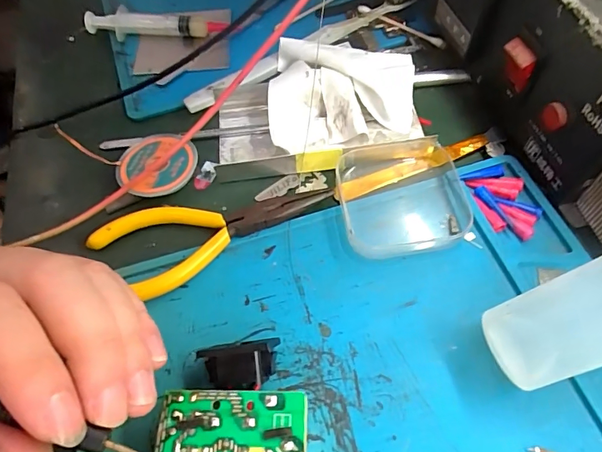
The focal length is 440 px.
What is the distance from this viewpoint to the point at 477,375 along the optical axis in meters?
0.191

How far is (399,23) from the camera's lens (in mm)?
310

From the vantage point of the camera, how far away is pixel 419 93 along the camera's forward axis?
0.936ft

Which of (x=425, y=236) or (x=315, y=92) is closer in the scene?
(x=425, y=236)

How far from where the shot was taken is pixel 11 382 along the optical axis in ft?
0.393

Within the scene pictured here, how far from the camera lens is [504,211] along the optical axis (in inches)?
9.05

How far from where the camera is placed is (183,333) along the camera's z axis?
21.0cm

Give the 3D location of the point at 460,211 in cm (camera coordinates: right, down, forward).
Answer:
(8.5, -0.8, 23.4)

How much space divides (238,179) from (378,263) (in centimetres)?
9.4

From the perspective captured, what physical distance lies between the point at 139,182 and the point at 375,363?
0.156 meters

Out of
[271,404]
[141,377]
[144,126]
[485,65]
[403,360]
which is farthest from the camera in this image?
[144,126]

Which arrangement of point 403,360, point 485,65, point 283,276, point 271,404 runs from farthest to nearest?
point 485,65
point 283,276
point 403,360
point 271,404

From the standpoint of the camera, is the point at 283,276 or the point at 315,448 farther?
the point at 283,276

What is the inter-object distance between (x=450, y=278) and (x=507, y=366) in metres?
0.050

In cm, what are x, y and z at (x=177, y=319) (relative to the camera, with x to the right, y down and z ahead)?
(-6.0, 4.5, 21.4)

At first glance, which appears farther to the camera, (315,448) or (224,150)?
(224,150)

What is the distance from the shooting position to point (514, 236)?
22.5 centimetres

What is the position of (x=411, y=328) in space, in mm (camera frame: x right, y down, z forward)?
(52, 48, 205)

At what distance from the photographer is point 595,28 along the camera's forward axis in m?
0.175

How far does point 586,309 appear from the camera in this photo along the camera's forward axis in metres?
0.162

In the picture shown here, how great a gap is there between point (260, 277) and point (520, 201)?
0.142 meters

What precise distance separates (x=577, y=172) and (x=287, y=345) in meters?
0.161
